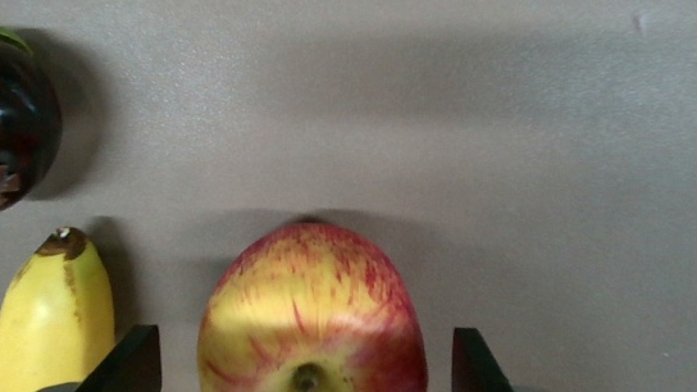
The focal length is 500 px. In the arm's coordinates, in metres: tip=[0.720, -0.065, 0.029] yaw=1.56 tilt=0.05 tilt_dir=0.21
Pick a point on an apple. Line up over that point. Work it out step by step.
Apple: pixel (310, 358)
Where the gripper would land: (306, 354)
Gap right in the picture ≈ 0.003 m
Gap up in the picture ≈ 0.015 m
Picture right, in the arm's axes = (cos(yaw), sin(yaw)) = (cos(1.56), sin(1.56)) = (0.011, 1.000)
Picture up, in the arm's axes = (-sin(yaw), cos(yaw)) = (-1.000, 0.011)
Move = gap right · picture right + gap up · picture up = 0.003 · (0.011, 1.000) + 0.015 · (-1.000, 0.011) = (-0.015, 0.003) m
Target = tip + move = (0.720, -0.065) + (-0.015, 0.003) = (0.705, -0.062) m
Length of the move = √((-0.015)² + 0.003²) = 0.015 m
Lined up already (within 0.02 m)? 0.015 < 0.02, so yes
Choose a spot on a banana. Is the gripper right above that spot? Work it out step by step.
Banana: pixel (53, 332)
Where the gripper would land: (306, 354)
Gap right in the picture ≈ -0.084 m
Gap up in the picture ≈ 0.009 m
Picture right, in the arm's axes = (cos(yaw), sin(yaw)) = (cos(1.56), sin(1.56)) = (0.011, 1.000)
Picture up, in the arm's axes = (-sin(yaw), cos(yaw)) = (-1.000, 0.011)
Move = gap right · picture right + gap up · picture up = -0.084 · (0.011, 1.000) + 0.009 · (-1.000, 0.011) = (-0.010, -0.084) m
Target = tip + move = (0.720, -0.065) + (-0.010, -0.084) = (0.710, -0.149) m
Length of the move = √((-0.010)² + (-0.084)²) = 0.085 m
Lined up (within 0.02 m)? 0.085 ≥ 0.02, so no
